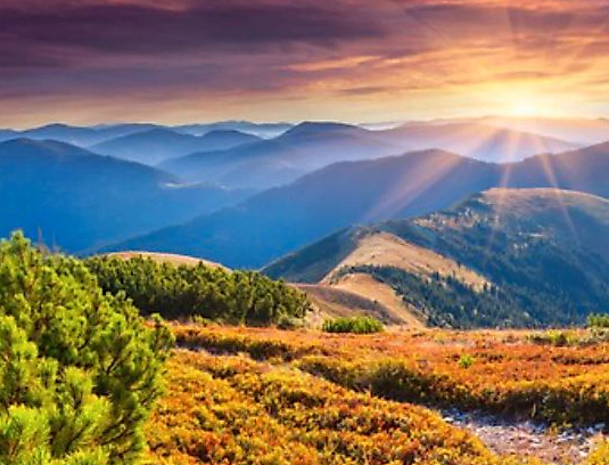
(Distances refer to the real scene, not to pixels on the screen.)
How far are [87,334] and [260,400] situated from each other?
8.41 meters

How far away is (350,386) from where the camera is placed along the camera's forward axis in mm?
21842

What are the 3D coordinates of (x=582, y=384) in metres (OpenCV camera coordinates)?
(8.85, 4.85, 19.02)

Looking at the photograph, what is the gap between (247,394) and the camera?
63.5 ft

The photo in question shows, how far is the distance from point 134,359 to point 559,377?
1554cm

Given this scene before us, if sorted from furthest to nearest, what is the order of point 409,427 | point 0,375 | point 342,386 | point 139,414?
point 342,386 > point 409,427 > point 139,414 > point 0,375

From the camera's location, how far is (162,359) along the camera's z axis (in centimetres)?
1249

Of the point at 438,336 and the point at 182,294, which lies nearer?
the point at 438,336

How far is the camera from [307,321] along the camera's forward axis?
2372 inches

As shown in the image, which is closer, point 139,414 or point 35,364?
point 35,364

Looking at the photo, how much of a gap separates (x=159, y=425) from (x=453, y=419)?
923cm

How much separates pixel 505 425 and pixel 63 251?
571 inches

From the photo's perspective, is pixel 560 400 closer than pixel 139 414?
No

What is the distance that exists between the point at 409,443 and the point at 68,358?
877 centimetres

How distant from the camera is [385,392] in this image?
21.6 metres

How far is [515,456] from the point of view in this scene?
15.7 metres

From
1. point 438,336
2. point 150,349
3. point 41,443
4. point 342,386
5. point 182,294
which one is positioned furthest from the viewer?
point 182,294

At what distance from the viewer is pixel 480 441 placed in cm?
1651

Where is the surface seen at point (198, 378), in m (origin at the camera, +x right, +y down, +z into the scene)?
(-3.38, 4.72, 20.31)

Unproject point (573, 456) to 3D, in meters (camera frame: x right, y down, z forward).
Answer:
(6.92, 5.76, 15.48)

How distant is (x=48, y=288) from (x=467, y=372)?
15474 mm

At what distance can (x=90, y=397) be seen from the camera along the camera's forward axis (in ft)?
22.3

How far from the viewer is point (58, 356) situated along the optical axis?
1061cm
